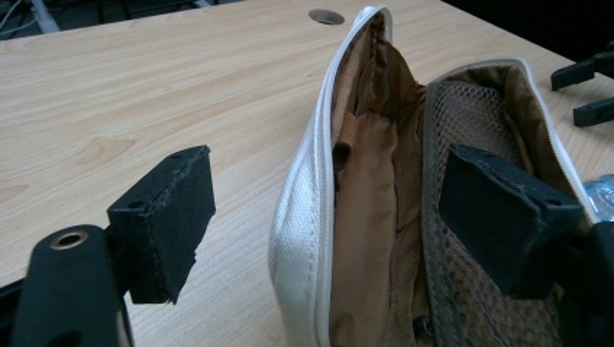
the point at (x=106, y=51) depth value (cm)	29.5
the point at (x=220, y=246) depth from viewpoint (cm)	18.3
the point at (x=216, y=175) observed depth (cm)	21.7
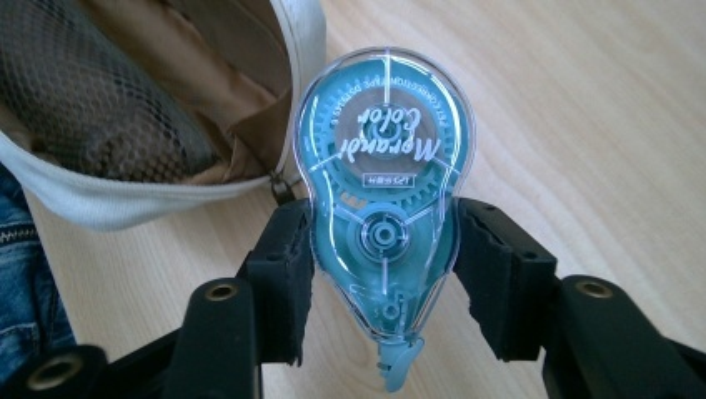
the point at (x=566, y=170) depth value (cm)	19.6
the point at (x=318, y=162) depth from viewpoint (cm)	9.3
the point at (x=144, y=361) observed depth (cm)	6.1
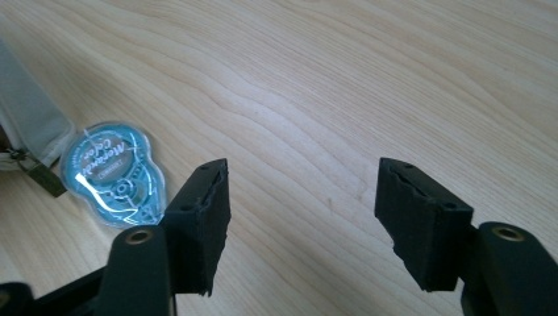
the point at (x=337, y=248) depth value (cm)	15.1
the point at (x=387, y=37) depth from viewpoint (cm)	21.6
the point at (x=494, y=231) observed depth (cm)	6.7
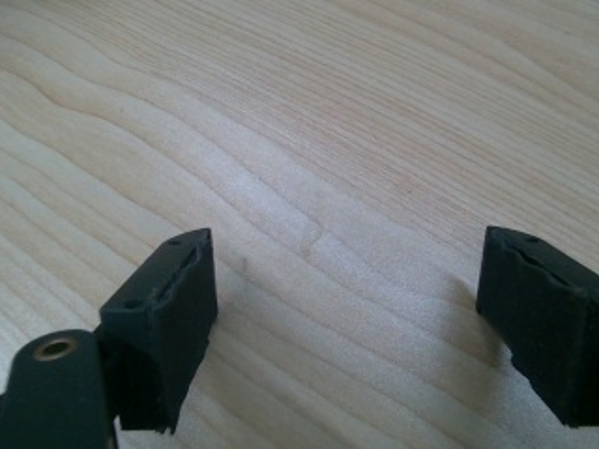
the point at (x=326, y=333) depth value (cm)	10.2
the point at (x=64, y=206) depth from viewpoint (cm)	12.4
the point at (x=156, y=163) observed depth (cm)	13.1
